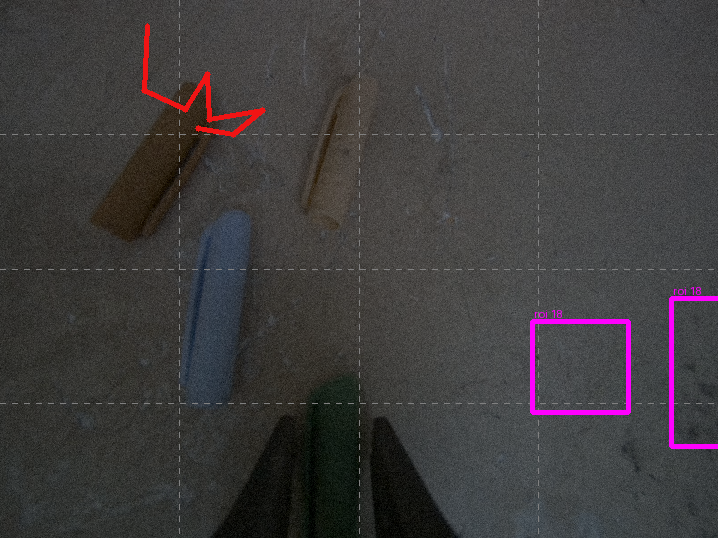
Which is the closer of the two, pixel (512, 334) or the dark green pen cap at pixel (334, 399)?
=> dark green pen cap at pixel (334, 399)
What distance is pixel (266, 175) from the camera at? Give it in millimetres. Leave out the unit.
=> 113
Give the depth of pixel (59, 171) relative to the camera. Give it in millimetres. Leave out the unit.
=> 100
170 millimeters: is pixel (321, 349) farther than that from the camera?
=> nope
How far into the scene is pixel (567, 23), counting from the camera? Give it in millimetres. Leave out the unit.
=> 154
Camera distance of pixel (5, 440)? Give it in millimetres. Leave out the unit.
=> 83
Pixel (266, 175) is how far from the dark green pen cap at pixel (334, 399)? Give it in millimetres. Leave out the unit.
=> 79
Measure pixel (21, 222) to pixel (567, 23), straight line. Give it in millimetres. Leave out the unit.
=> 245
